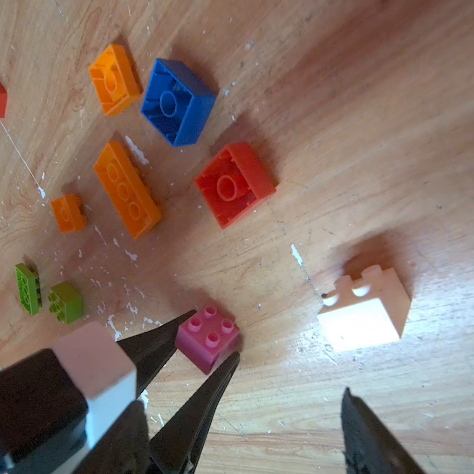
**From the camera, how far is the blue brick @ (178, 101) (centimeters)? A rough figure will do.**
~17 centimeters.

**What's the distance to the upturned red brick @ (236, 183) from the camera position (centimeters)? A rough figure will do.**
~17 centimeters.

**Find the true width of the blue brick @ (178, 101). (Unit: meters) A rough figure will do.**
~0.04 meters.

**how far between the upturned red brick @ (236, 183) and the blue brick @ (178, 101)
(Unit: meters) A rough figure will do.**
~0.05 meters.

